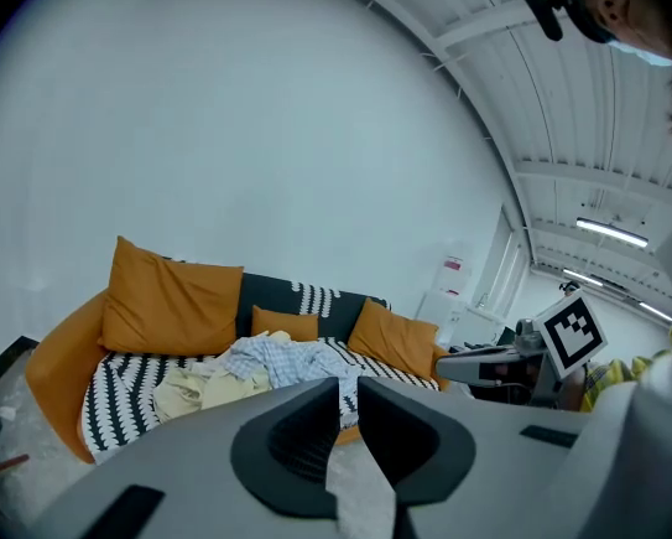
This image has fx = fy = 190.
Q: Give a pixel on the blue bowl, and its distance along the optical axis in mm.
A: Not in view
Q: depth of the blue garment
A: 573 millimetres
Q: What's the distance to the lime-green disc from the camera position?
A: Lime-green disc not visible
